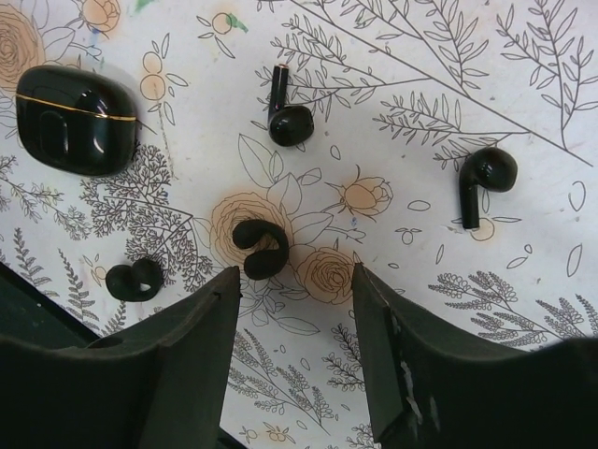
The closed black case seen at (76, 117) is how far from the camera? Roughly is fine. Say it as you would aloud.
six inches
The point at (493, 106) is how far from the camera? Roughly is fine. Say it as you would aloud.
five inches
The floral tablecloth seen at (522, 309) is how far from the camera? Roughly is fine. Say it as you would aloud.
six inches
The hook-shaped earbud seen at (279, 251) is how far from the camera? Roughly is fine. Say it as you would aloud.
six inches
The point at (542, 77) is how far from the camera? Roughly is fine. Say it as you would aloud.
five inches
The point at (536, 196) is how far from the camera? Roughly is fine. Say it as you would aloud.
five inches
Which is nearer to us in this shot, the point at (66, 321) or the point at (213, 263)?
the point at (213, 263)
